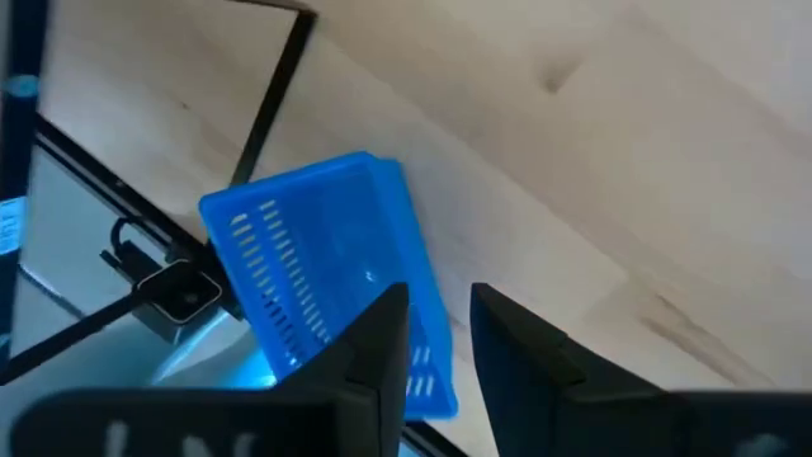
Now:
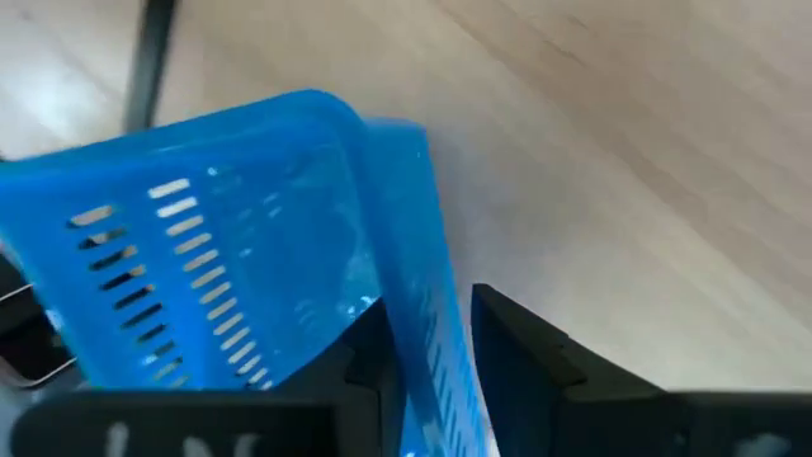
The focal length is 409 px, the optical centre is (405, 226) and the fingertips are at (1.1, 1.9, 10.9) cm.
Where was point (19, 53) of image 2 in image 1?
[174, 128]
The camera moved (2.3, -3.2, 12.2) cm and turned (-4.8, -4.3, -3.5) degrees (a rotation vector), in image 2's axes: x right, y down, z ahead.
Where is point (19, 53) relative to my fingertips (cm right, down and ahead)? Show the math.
In image 1: (174, 128)
Lens distortion: small
With the camera's turn undone = (174, 128) rotated by (4.8, 4.3, 3.5) degrees = (215, 82)
Disparity in x = 215 - 19 = 196 px
Pixels from centre = 215 - 405 = -190 px
Depth = (focal length * move right - pixels from centre * move ahead) / disparity = (409 * 2.3 - (-190) * 12.2) / 196 = (940.7 - (-2318)) / 196 = 3258.7 / 196 = 16.6 cm
Right of the camera ≈ -15.9 cm
Down from the camera ≈ -7.1 cm
From the fingertips = (right, down, depth) - fingertips = (-15.9, -7.1, 16.6) - (1.1, 1.9, 10.9) = (-17.0, -9.0, 5.7) cm
Would the fingertips close on that exact spot? no
